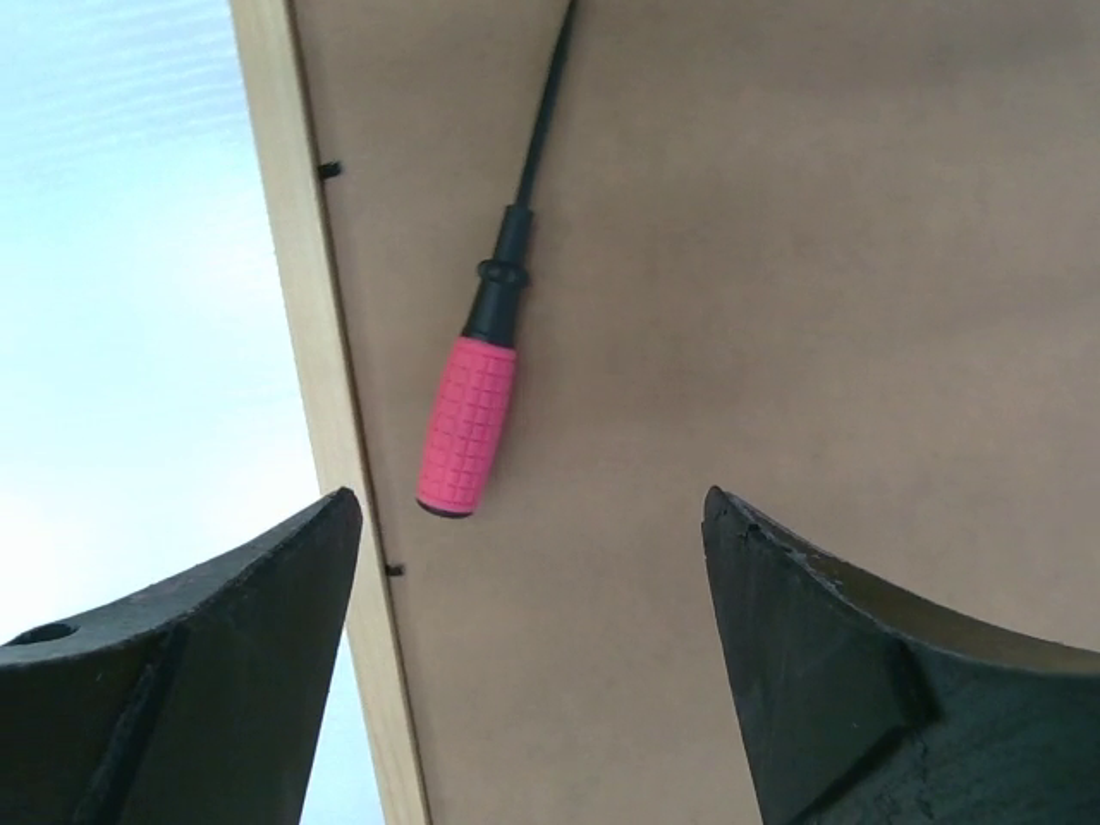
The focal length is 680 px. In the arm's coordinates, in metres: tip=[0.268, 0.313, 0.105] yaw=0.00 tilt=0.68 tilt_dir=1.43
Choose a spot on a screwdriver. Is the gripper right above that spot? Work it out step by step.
Screwdriver: at (475, 387)
Going straight down, the gripper lands at: (509, 428)
Gap right in the image ≈ -0.011 m
Gap up in the image ≈ 0.017 m
Image right, in the arm's axes = (cos(yaw), sin(yaw)) = (cos(0.00), sin(0.00)) = (1.000, 0.000)
Image up, in the arm's axes = (-sin(yaw), cos(yaw)) = (0.000, 1.000)
Move = gap right · image right + gap up · image up = -0.011 · (1.000, 0.000) + 0.017 · (0.000, 1.000) = (-0.011, 0.017) m
Target = tip + move = (0.268, 0.313) + (-0.011, 0.017) = (0.257, 0.330) m
Length of the move = √((-0.011)² + 0.017²) = 0.02025 m
Lined up (within 0.02 m)? 0.02025 ≥ 0.02, so no
